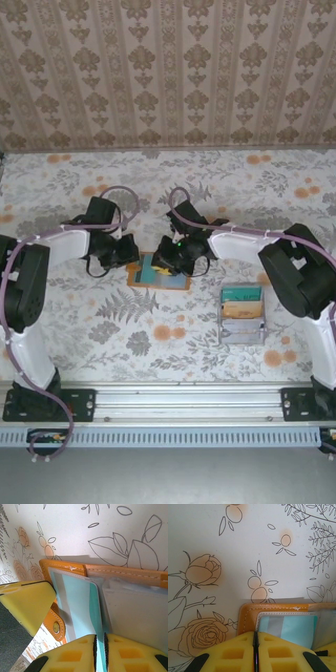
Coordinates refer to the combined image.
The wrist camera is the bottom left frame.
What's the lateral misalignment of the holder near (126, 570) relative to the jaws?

Right: 1.2 centimetres

